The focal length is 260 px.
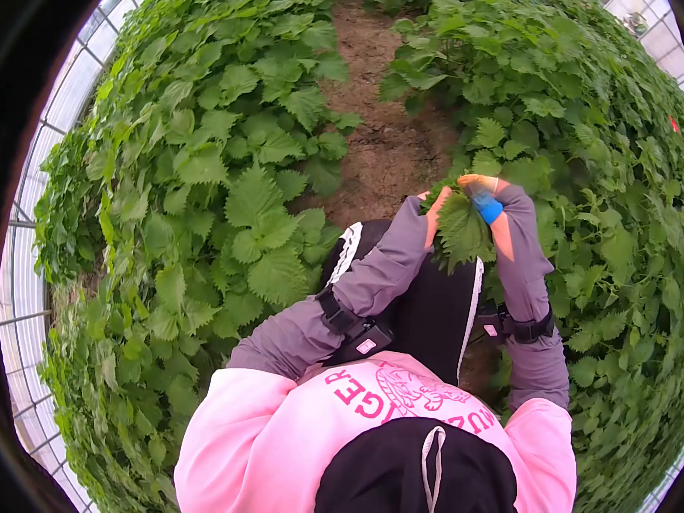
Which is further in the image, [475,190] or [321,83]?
[321,83]

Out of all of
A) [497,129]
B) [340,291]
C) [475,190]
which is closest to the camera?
[475,190]

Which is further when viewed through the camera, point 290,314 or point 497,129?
point 497,129

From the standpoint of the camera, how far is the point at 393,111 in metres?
0.842

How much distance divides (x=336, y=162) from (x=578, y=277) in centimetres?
59.5

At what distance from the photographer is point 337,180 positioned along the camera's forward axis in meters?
0.646

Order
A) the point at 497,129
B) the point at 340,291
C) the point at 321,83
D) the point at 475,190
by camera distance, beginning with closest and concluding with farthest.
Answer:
the point at 475,190, the point at 340,291, the point at 497,129, the point at 321,83

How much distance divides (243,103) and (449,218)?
0.597m

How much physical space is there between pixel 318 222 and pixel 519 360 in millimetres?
459

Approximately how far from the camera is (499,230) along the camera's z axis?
0.245 metres

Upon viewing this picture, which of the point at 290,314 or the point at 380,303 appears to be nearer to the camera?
the point at 380,303

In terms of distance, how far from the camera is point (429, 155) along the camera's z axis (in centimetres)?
80.5

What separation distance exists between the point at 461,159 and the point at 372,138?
0.343 meters

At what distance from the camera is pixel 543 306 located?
0.240 meters

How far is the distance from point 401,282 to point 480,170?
0.398 meters

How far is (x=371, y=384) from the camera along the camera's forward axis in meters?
0.241

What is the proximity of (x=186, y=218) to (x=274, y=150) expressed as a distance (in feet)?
0.665

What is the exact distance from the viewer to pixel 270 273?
16.15 inches

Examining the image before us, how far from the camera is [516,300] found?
0.839 ft

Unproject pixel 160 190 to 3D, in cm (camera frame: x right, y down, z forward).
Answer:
(-40.4, -14.2, 47.0)

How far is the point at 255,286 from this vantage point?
40.2 centimetres

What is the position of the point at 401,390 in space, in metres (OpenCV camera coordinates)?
(0.061, 0.141, 0.248)

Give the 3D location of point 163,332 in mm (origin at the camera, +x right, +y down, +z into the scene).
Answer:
(-307, 130, 361)
